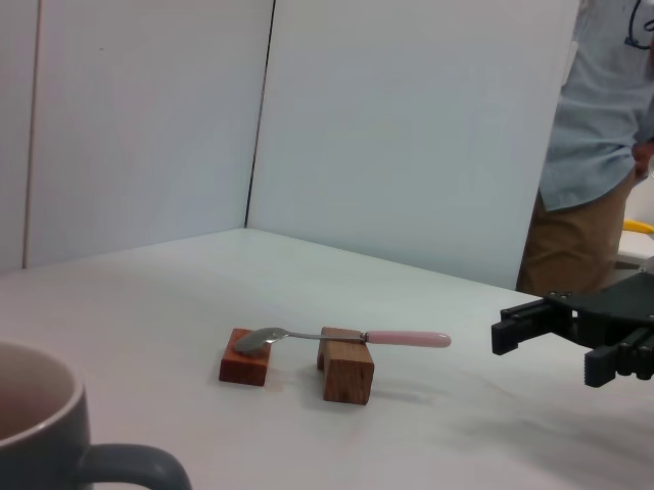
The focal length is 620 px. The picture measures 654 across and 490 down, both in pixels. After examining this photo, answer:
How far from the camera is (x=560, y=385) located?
0.501 m

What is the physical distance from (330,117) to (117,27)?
35.6cm

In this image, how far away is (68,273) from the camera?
1.984ft

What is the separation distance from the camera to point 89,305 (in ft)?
1.716

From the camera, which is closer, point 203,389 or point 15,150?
point 203,389

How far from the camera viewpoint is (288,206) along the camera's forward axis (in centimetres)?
94.9

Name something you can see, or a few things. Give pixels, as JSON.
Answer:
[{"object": "cup", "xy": [46, 434]}, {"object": "person", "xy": [593, 143]}]

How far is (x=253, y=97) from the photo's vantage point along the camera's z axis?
90.1 centimetres

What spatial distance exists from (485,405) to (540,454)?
64 mm

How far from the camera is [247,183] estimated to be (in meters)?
0.948

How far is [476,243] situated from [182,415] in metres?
0.586

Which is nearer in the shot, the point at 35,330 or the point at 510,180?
the point at 35,330

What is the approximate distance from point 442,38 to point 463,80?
0.062 m

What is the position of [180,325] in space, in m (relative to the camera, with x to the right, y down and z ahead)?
(-0.114, 0.064, 0.511)

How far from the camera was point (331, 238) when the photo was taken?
3.059 feet

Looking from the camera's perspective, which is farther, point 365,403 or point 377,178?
point 377,178

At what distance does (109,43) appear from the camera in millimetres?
618

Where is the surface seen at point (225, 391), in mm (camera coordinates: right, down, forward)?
(-61, 93, 402)
